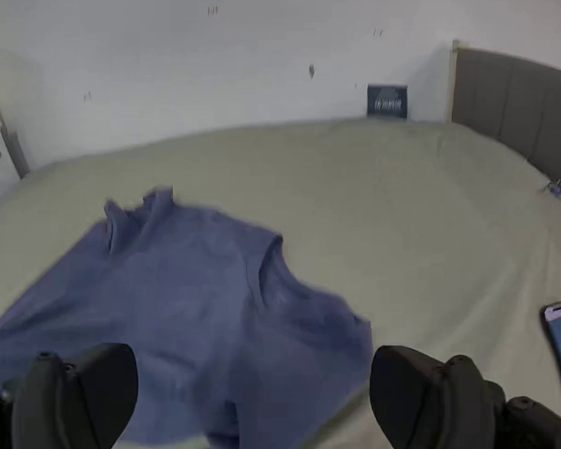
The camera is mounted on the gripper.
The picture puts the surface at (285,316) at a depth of 276 mm.
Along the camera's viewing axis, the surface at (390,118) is 932 mm out.
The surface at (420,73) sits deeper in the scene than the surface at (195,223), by 456 mm.
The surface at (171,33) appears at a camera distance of 769 mm.
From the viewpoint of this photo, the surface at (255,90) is 931 mm away.
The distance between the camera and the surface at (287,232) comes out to 403 mm.
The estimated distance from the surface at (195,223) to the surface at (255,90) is 731 mm.
